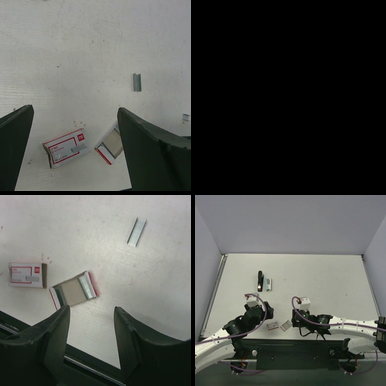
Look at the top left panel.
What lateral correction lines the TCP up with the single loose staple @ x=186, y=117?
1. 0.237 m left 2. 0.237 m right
2
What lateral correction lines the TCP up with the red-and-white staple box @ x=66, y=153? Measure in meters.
0.016 m left
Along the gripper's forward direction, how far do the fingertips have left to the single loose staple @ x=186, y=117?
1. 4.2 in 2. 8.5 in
1
